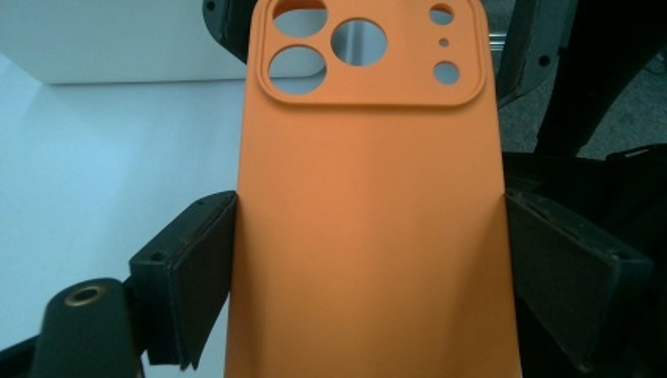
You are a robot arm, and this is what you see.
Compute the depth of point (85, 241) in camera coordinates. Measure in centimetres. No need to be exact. The depth is 23 centimetres.
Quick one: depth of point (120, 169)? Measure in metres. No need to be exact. The camera is 0.26 metres from point (120, 169).
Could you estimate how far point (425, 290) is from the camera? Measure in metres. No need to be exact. The camera is 0.08 metres from point (425, 290).
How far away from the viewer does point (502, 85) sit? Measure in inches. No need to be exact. Around 4 inches.
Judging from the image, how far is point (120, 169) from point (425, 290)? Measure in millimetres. It's about 257 millimetres.
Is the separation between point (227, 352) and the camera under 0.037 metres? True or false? false
